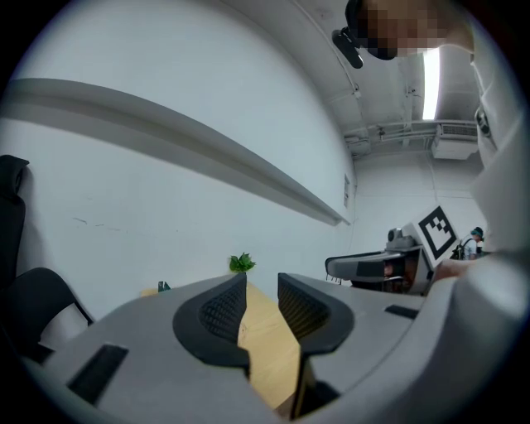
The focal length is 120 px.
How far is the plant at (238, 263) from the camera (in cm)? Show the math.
Physical span ≈ 14.5 cm
Endpoints: (229, 266), (251, 260)
Span in the image = sqrt((251 - 229)^2 + (266 - 260)^2) = 23 px
Distance = focal length * physical span / span in the image = 120 * 14.5 / 23 = 75.7 cm
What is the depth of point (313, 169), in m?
1.09
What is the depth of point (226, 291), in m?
0.08
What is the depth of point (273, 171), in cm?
81.4
